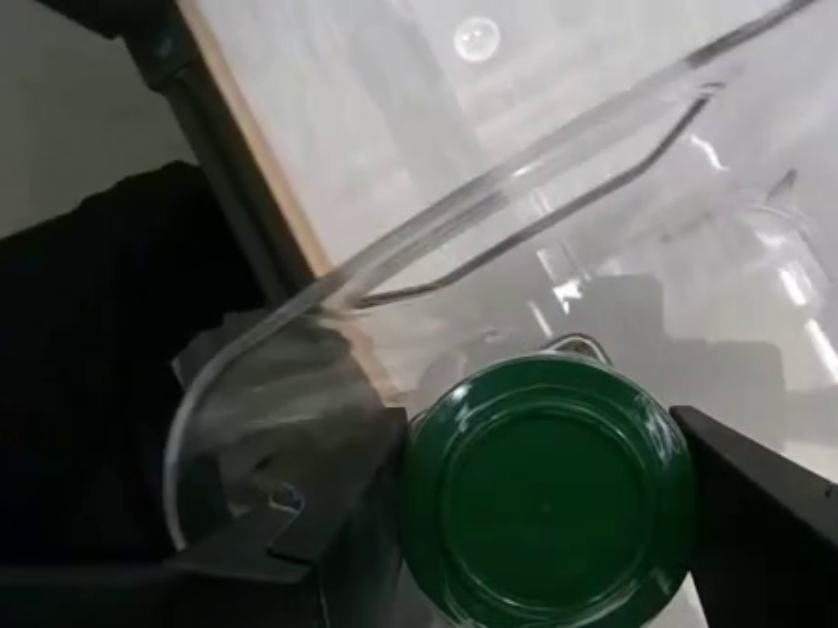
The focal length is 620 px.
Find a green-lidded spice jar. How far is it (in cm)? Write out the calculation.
Location: (548, 502)
Edge pixels: (414, 574), (684, 439)
Apparent size = sqrt((684 - 414)**2 + (574 - 439)**2) = 302 px
Real size ~ 4.4 cm
Depth = focal length * real size / apparent size = 620 * 4.4 / 302 = 9.0 cm
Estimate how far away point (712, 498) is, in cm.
8.5
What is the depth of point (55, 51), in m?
0.917
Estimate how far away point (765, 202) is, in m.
0.192
